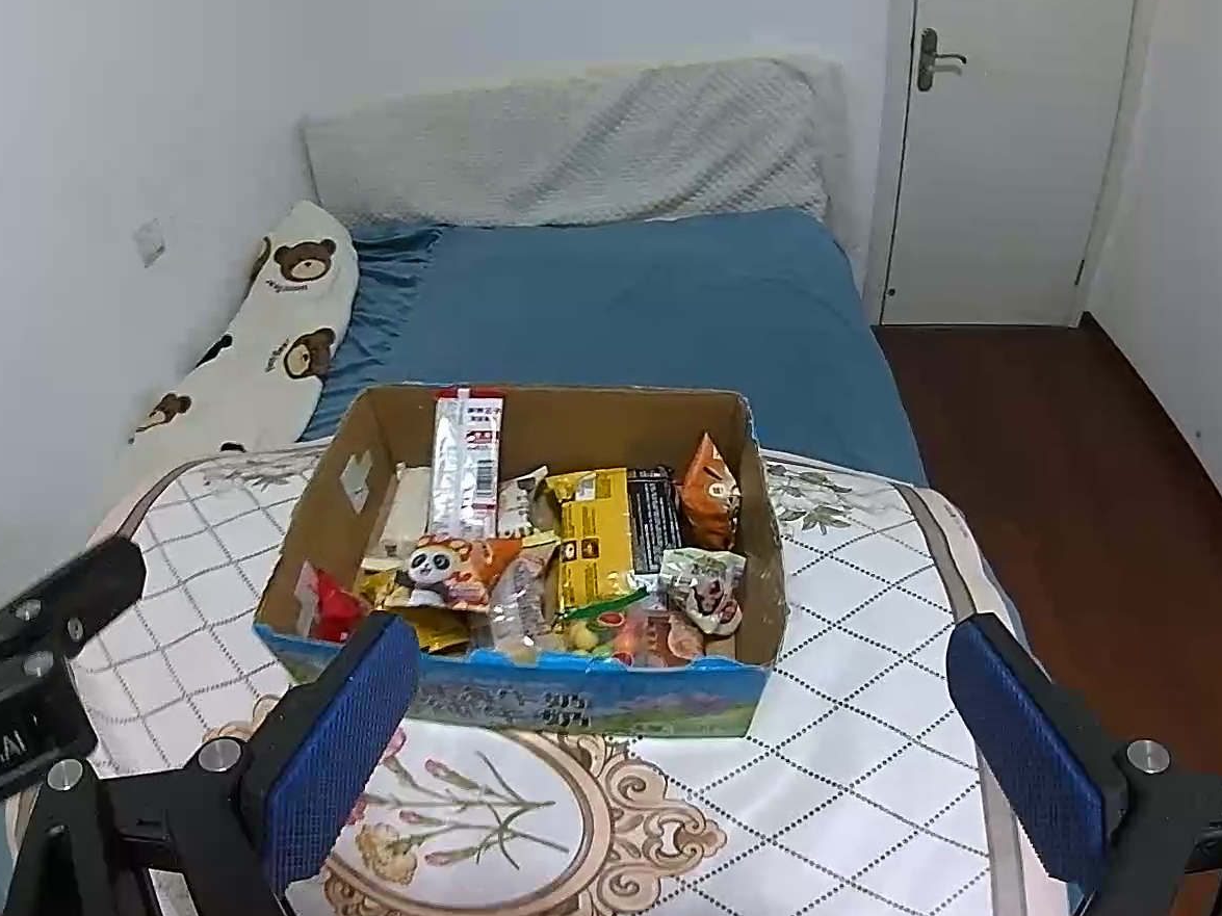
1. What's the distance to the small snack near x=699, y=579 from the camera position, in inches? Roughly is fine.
18
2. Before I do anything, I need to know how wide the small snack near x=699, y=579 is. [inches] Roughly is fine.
2
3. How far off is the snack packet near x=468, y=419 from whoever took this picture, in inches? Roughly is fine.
20
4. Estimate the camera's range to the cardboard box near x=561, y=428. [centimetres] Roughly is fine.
57
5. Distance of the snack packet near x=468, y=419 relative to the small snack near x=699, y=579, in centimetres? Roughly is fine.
23
